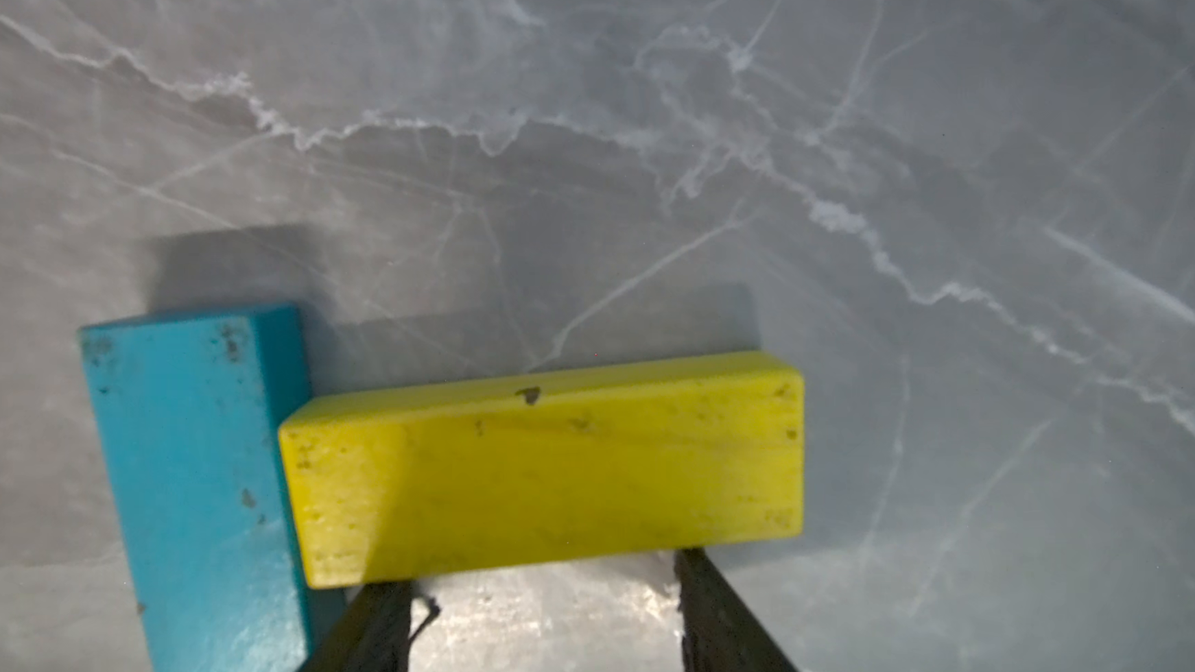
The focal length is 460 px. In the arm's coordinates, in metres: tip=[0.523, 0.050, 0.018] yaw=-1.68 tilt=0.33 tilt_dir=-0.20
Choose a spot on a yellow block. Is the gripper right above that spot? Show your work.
Yellow block: at (546, 470)
Spot straight below the gripper: (550, 564)
Error right in the image ≈ -0.002 m
Error up in the image ≈ 0.027 m
Image right, in the arm's axes = (cos(yaw), sin(yaw)) = (cos(-1.68), sin(-1.68)) = (-0.109, -0.994)
Image up, in the arm's axes = (-sin(yaw), cos(yaw)) = (0.994, -0.109)
Move = error right * image right + error up * image up = -0.002 * (-0.109, -0.994) + 0.027 * (0.994, -0.109) = (0.027, -0.001) m
Target = tip + move = (0.523, 0.050) + (0.027, -0.001) = (0.550, 0.049) m
Length of the move = sqrt(0.027^2 + (-0.001)^2) = 0.027 m
Lined up (within 0.02 m)? 0.027 >= 0.02, so no
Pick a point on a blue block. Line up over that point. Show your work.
Blue block: at (189, 470)
Spot straight below the gripper: (550, 564)
Error right in the image ≈ -0.062 m
Error up in the image ≈ 0.026 m
Image right, in the arm's axes = (cos(yaw), sin(yaw)) = (cos(-1.68), sin(-1.68)) = (-0.109, -0.994)
Image up, in the arm's axes = (-sin(yaw), cos(yaw)) = (0.994, -0.109)
Move = error right * image right + error up * image up = -0.062 * (-0.109, -0.994) + 0.026 * (0.994, -0.109) = (0.033, 0.059) m
Target = tip + move = (0.523, 0.050) + (0.033, 0.059) = (0.556, 0.109) m
Length of the move = sqrt(0.033^2 + 0.059^2) = 0.068 m
Lined up to begin with (within 0.02 m)? 0.068 >= 0.02, so no
